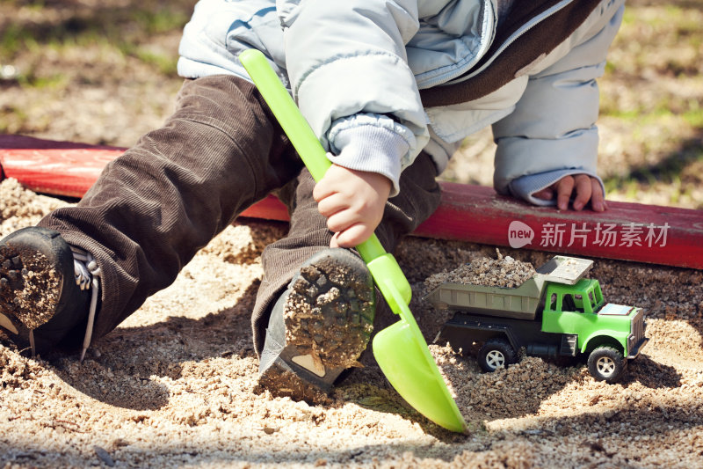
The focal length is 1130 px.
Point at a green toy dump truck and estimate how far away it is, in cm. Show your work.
Pixel: (543, 319)
Edges: (425, 298), (643, 328)
Apparent span = √((643 − 425)² + (328 − 298)²) = 220 px
Actual span ≈ 20.4 cm
Distance from the camera = focal length × actual span / apparent span = 1130 × 20.4 / 220 = 104.8 cm
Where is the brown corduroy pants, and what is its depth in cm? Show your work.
Pixel: (208, 199)
Edges: (39, 223), (430, 160)
Apparent span = √((430 − 39)² + (223 − 160)²) = 396 px
Actual span ≈ 37.6 cm
Distance from the camera = focal length × actual span / apparent span = 1130 × 37.6 / 396 = 107.3 cm
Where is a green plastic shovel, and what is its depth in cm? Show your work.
Pixel: (381, 266)
Edges: (252, 49), (450, 429)
Apparent span = √((450 − 252)² + (429 − 49)²) = 428 px
Actual span ≈ 35.7 cm
Distance from the camera = focal length × actual span / apparent span = 1130 × 35.7 / 428 = 94.3 cm
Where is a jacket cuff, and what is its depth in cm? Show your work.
Pixel: (544, 182)
Edges: (510, 191), (597, 174)
Apparent span = √((597 − 510)² + (191 − 174)²) = 89 px
Actual span ≈ 10.0 cm
Distance from the camera = focal length × actual span / apparent span = 1130 × 10.0 / 89 = 127.0 cm
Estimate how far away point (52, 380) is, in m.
0.983
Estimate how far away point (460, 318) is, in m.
1.073
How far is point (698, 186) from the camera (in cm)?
165.0
